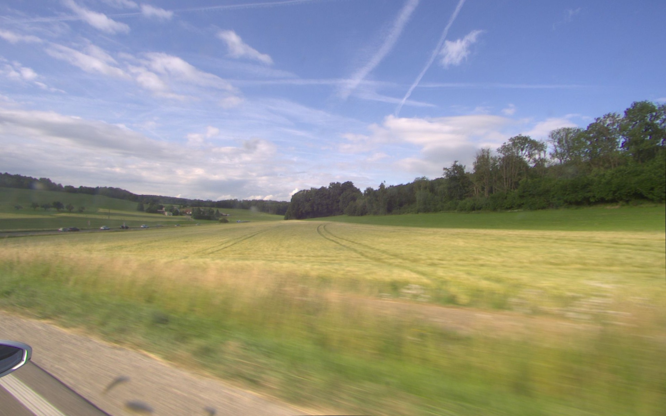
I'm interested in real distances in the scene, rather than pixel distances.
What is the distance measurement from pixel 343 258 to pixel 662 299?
51.5ft

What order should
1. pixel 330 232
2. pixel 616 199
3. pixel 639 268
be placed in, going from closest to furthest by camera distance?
pixel 639 268 → pixel 330 232 → pixel 616 199

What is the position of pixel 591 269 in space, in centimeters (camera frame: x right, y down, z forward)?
(1073, 222, 1416)

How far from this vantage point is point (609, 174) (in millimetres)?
79807

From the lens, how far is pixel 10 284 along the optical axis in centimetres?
642

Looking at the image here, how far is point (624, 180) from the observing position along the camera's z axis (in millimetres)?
74444

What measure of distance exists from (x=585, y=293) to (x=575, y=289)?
281mm

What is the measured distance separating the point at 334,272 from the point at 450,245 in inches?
647

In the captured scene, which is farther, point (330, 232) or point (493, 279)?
point (330, 232)

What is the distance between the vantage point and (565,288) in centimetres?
960

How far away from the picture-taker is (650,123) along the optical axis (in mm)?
79632

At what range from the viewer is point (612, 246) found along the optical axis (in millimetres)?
20930

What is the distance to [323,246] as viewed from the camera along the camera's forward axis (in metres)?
34.4

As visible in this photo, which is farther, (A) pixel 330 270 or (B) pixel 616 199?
(B) pixel 616 199

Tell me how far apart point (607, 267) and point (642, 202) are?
259ft

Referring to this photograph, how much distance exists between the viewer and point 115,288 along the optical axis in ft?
24.3

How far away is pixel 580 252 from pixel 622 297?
12.5 metres

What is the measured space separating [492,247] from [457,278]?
14.9 meters

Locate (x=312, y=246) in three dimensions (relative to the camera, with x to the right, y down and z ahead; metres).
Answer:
(-2.06, 3.08, 33.86)

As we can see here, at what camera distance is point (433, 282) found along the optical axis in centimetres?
1309

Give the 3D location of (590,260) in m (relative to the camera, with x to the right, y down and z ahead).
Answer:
(12.42, 2.16, 16.46)

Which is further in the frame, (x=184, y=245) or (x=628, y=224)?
(x=628, y=224)

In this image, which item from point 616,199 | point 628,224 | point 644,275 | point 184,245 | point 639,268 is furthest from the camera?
point 616,199
